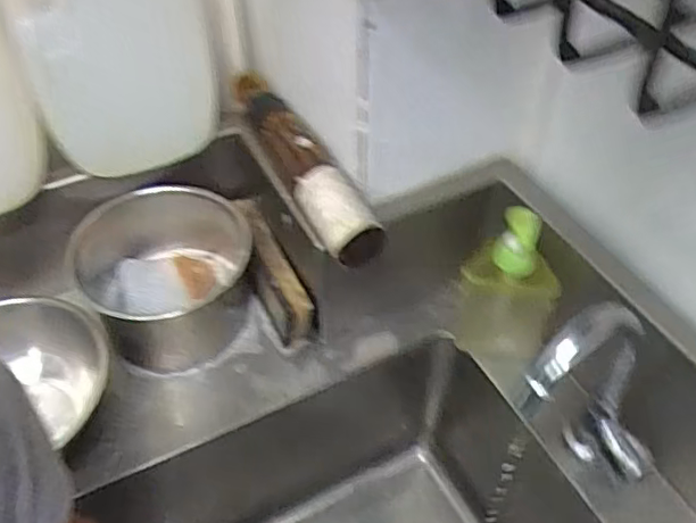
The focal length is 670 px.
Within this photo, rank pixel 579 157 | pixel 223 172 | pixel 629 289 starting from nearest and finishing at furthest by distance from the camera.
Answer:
pixel 629 289 < pixel 579 157 < pixel 223 172

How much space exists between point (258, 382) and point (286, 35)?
359mm

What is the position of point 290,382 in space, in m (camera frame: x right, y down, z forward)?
(-0.060, 0.127, 0.702)

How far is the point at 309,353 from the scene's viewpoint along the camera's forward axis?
728mm

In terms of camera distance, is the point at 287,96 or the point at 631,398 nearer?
the point at 631,398

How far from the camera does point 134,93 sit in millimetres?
644

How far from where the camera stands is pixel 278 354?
28.57 inches

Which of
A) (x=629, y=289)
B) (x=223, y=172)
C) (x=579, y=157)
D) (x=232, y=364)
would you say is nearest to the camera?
(x=629, y=289)

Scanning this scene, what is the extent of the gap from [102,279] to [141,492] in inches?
9.53

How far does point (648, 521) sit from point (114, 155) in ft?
2.054

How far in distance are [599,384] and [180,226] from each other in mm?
488

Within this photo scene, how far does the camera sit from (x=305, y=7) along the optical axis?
23.76 inches

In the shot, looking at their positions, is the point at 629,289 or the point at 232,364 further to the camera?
the point at 232,364

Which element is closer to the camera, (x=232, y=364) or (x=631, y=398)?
(x=631, y=398)

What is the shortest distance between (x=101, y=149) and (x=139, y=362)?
22.5cm

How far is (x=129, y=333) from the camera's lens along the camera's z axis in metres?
0.702

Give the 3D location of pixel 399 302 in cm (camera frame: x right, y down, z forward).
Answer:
(5.7, 4.6, 74.0)

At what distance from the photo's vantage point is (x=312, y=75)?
68.5cm

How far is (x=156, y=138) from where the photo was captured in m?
0.671

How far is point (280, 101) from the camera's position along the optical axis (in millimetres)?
741

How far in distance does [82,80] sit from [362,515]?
24.64 inches

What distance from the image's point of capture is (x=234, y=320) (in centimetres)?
73.5

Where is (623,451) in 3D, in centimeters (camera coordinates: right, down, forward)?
(24.1, 16.6, 58.6)
